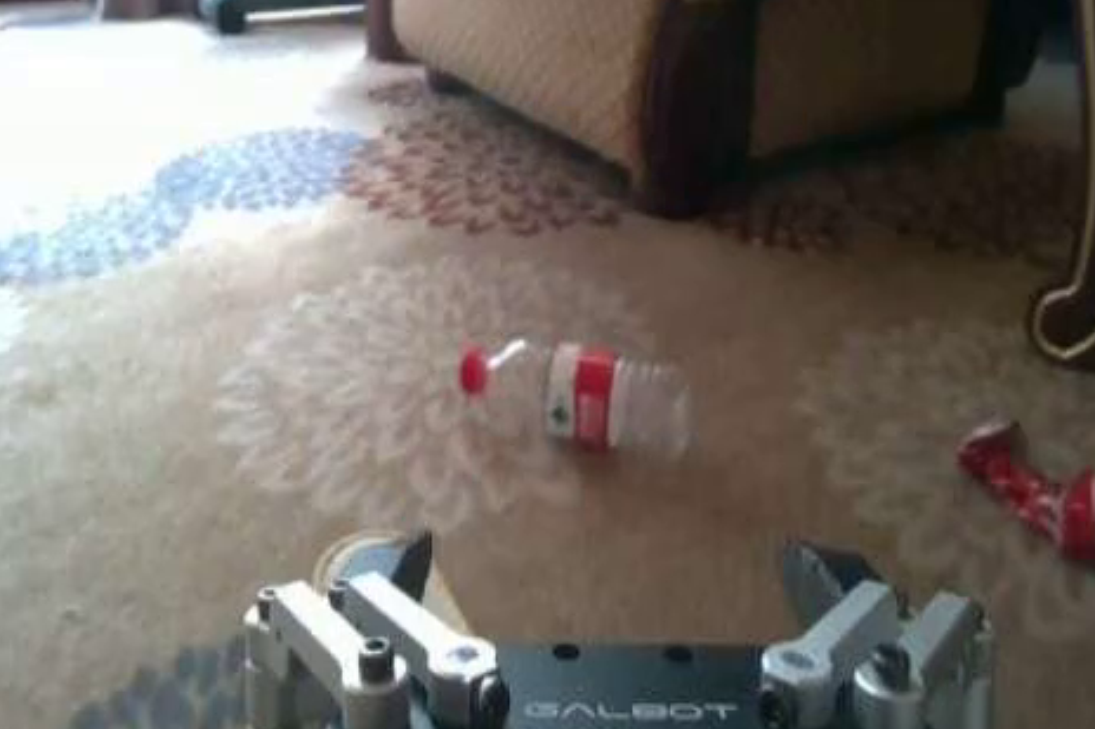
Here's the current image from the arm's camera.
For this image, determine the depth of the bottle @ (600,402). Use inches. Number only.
26
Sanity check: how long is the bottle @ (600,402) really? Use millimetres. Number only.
214
